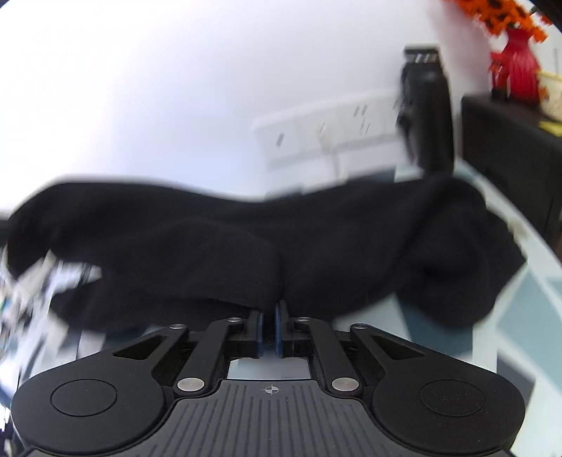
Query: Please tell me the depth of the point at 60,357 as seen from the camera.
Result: Looks like 339 millimetres.
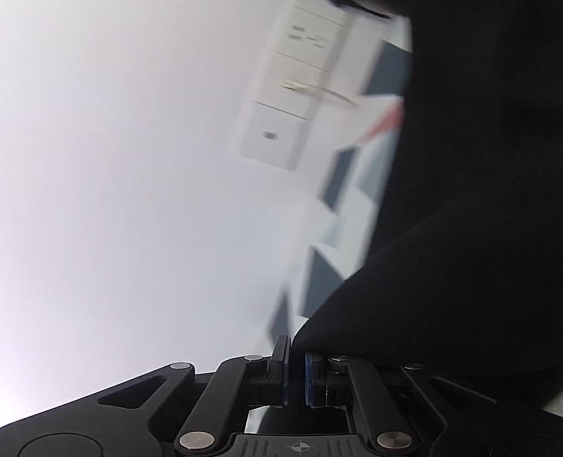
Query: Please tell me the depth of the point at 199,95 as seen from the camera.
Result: Looks like 445 millimetres.
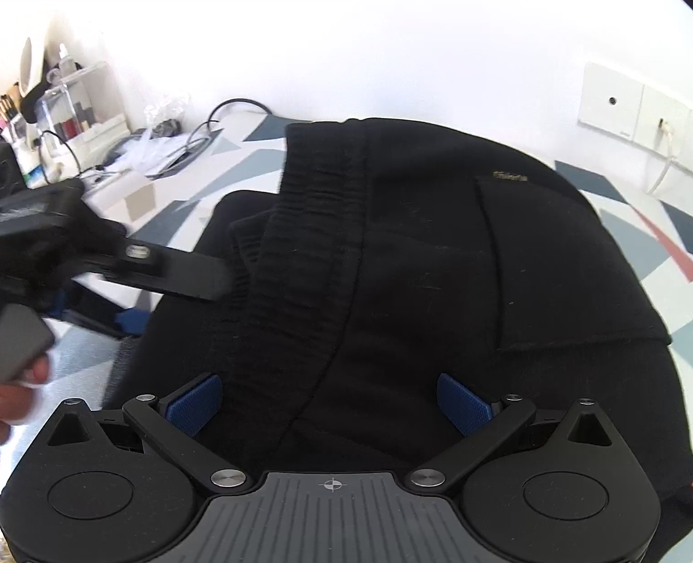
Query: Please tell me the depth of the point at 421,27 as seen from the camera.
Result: Looks like 338 millimetres.
